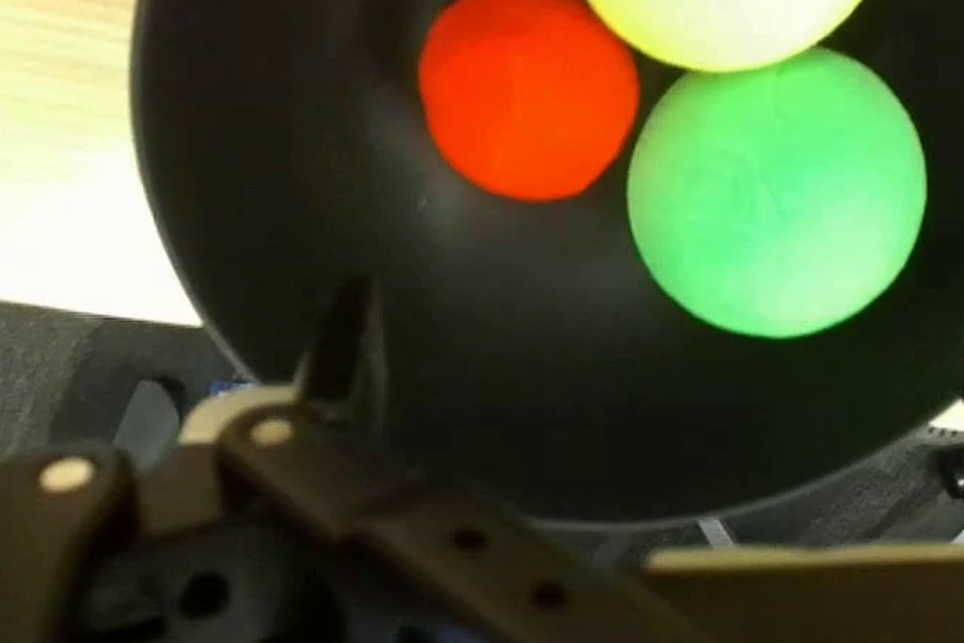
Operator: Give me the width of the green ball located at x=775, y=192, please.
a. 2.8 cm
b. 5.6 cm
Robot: b. 5.6 cm
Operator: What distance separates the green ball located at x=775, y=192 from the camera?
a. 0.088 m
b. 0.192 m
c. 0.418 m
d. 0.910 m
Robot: b. 0.192 m
